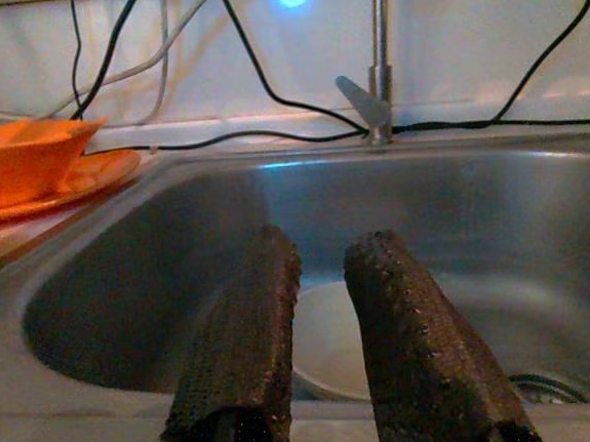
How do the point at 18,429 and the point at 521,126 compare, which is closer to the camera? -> The point at 18,429, I think.
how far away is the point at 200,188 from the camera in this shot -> Looks like 449mm.
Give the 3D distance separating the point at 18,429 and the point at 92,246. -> 179mm or so.
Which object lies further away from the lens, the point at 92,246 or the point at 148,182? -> Probably the point at 148,182.
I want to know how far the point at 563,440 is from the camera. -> Its depth is about 112mm.
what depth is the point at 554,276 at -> 436mm from the camera.
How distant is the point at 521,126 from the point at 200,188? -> 394mm or so.
